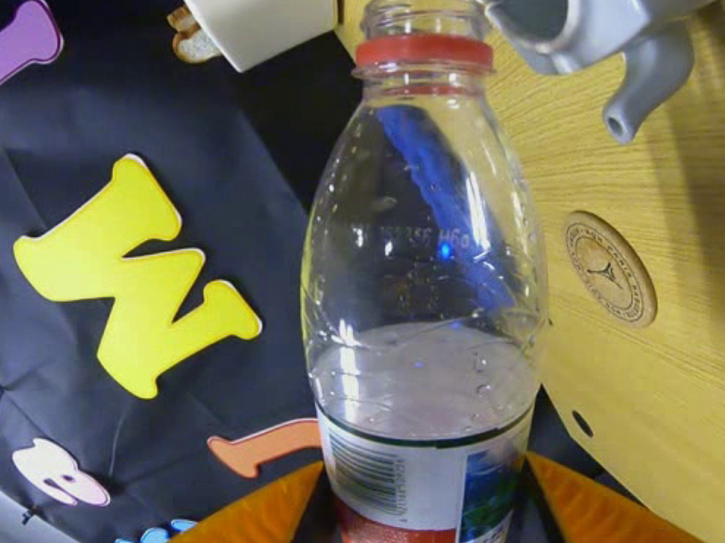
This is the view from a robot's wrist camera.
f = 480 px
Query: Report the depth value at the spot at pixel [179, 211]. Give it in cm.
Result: It's roughly 60.6cm from the lens.
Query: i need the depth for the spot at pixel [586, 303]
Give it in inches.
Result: Its depth is about 16.2in.
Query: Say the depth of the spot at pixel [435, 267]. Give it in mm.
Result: Roughly 84mm from the viewpoint.
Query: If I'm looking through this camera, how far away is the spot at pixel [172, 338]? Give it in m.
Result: It's about 0.670m away.
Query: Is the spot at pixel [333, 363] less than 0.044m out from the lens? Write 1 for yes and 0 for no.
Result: 0
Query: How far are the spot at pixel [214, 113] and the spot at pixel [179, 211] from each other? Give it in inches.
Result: Close to 6.2in.
